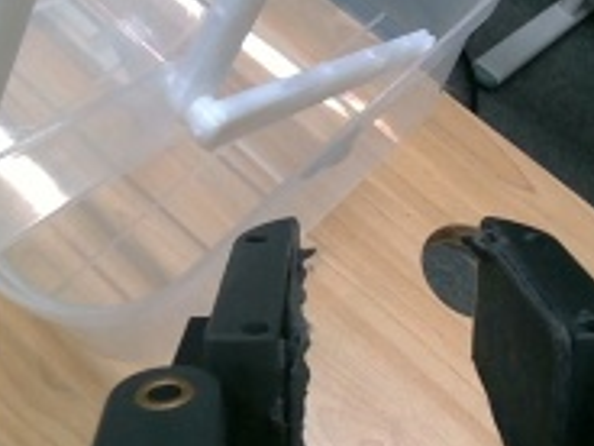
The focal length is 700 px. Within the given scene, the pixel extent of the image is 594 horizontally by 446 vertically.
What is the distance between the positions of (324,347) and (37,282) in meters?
0.11

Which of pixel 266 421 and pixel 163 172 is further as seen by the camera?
pixel 163 172

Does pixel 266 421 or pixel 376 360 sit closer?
pixel 266 421

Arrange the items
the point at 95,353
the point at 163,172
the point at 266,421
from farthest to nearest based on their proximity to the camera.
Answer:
the point at 163,172 → the point at 95,353 → the point at 266,421

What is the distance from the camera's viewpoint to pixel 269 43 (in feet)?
1.21

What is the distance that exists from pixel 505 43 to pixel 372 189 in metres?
1.22

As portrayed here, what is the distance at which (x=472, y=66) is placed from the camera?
1.40m

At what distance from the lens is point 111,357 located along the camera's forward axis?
0.26 metres

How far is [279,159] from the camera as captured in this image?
12.88 inches

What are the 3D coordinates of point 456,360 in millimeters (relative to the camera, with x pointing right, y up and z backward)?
(67, -57, -289)

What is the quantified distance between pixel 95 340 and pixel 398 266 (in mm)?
131

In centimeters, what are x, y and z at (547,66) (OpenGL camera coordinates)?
(53.3, 33.3, -146.5)

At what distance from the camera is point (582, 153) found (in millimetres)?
1340

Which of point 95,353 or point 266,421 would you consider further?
point 95,353

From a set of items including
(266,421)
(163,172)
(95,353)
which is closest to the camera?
(266,421)

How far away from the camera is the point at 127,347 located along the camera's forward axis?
248mm

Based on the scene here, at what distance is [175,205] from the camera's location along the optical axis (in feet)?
0.99

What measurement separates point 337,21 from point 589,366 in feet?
1.12

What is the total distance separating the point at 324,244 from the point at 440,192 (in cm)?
7.0

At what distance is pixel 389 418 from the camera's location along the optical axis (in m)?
0.27

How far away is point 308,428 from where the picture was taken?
26.0 centimetres

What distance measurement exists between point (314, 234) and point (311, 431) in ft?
0.29

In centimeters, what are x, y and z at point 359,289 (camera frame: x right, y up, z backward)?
(2.7, -2.8, -29.8)
